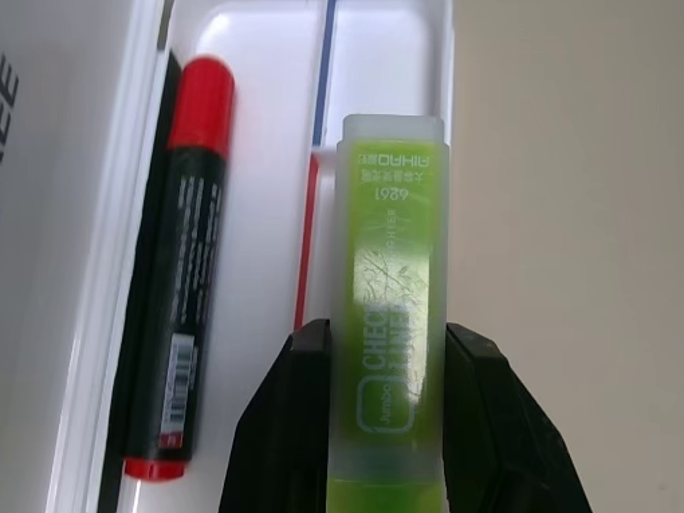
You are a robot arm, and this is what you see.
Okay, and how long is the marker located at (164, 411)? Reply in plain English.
In the real world, the longest dimension of the marker located at (164, 411) is about 4.9 inches.

